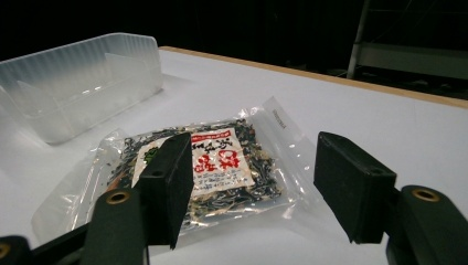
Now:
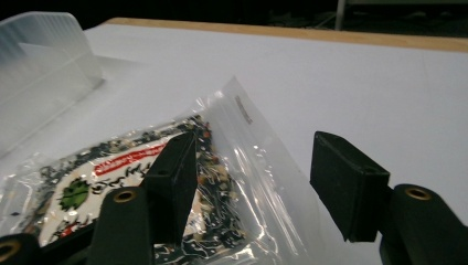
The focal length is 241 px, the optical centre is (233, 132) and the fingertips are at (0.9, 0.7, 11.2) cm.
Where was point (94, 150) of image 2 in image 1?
[165, 131]
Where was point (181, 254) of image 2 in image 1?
[237, 196]
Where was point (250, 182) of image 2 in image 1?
[284, 162]
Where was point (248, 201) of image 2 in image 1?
[284, 172]
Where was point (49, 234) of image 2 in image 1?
[137, 177]
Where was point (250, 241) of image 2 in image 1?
[284, 194]
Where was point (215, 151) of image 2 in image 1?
[258, 142]
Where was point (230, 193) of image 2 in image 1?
[270, 167]
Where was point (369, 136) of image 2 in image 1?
[371, 147]
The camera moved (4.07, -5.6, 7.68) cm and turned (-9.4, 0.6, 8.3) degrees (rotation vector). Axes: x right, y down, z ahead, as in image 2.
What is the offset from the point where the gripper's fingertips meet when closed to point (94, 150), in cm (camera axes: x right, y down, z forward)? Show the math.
In image 1: (165, 131)
Lens distortion: small
Corrected for the turn = (165, 131) rotated by (9.4, -0.6, -8.3) degrees = (159, 101)
Parallax in x = 159 - 94 = 65 px
Pixels from centre = 159 - 233 = -74 px
Depth = (focal length * move right - pixels from centre * move ahead) / parallax = (241 * 4.07 - (-74) * 7.68) / 65 = (980.87 - (-568.32)) / 65 = 1549.19 / 65 = 23.8 cm
Right of the camera ~ -13.9 cm
Down from the camera ~ 1.8 cm
Offset = (right, down, depth) - fingertips = (-13.9, 1.8, 23.8) - (0.9, 0.7, 11.2) = (-14.8, 1.1, 12.6) cm
Would the fingertips close on that exact spot? no
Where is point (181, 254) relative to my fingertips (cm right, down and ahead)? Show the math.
In image 1: (237, 196)
Lens distortion: small
Corrected for the turn = (237, 196) rotated by (9.4, -0.6, -8.3) degrees = (241, 154)
Parallax in y = 154 - 254 = -100 px
Pixels from centre = 154 - 132 = 22 px
Depth = (focal length * move down - pixels from centre * move ahead) / parallax = (241 * (-5.6) - 22 * 7.68) / (-100) = (-1349.6 - 168.96) / (-100) = -1518.56 / (-100) = 15.2 cm
Right of the camera = (x - centre x) * depth / focal length = (181 - 233) * 15.2 / 241 = -3.3 cm
Down from the camera = (y - centre y) * depth / focal length = (254 - 132) * 15.2 / 241 = 7.7 cm
Offset = (right, down, depth) - fingertips = (-3.3, 7.7, 15.2) - (0.9, 0.7, 11.2) = (-4.2, 7.0, 4.0) cm
Would the fingertips close on that exact spot? no
